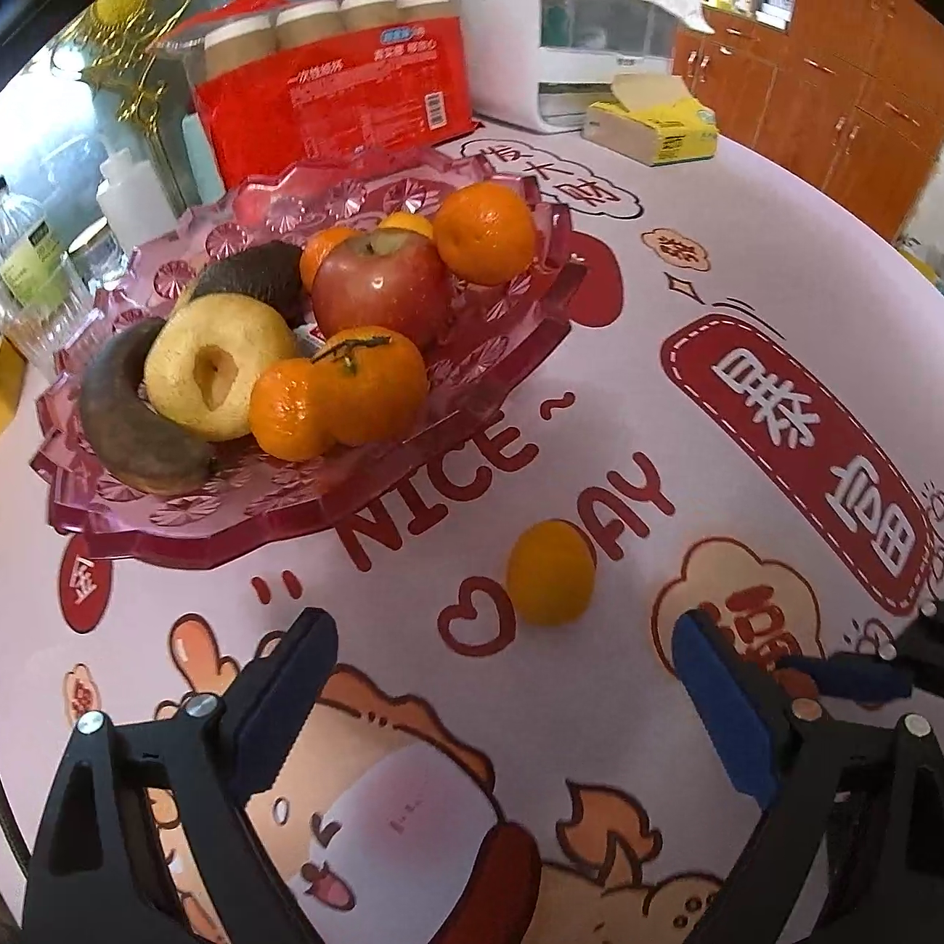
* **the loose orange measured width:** 3 centimetres
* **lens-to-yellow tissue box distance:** 31 centimetres
